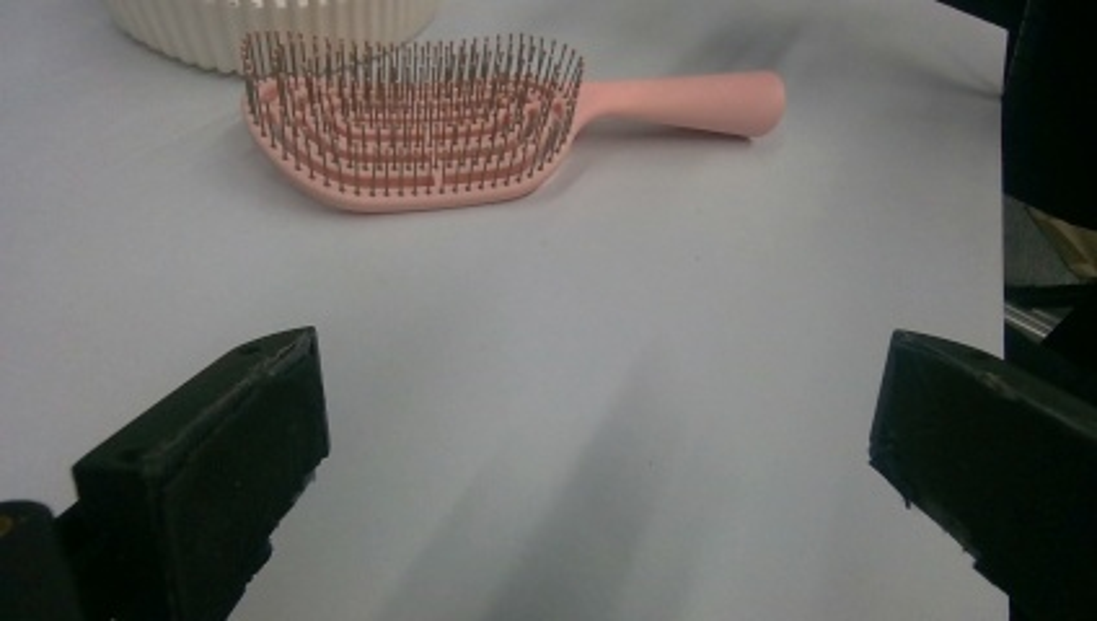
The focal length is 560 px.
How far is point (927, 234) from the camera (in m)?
0.260
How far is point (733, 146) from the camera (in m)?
0.272
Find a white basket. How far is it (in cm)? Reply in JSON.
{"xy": [192, 29], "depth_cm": 20.8}
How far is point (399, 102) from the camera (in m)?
0.223
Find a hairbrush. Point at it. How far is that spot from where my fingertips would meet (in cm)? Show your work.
Where the fingertips would meet: at (596, 348), depth ≈ 11.4 cm
Hairbrush: at (412, 125), depth ≈ 21.6 cm
Ahead = object depth − fingertip depth = 21.6 − 11.4 = 10.2 cm
Right of the fingertips ≈ -6.2 cm
Down from the fingertips ≈ -7.9 cm
Total distance = √(ahead² + right² + down²) = √(10.2² + (-6.2)² + (-7.9)²) = 14.3 cm
